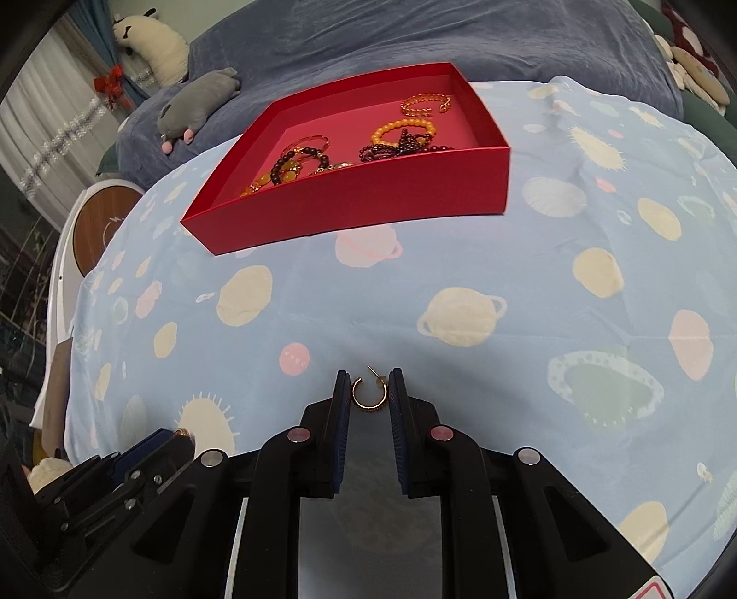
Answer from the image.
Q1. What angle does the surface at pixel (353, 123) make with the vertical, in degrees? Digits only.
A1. 88

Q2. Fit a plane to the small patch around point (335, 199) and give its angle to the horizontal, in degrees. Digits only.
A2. 89

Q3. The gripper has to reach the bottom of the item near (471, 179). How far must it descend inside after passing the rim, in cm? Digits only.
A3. 4.7

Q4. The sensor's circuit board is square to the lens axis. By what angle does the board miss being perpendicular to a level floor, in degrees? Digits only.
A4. 55

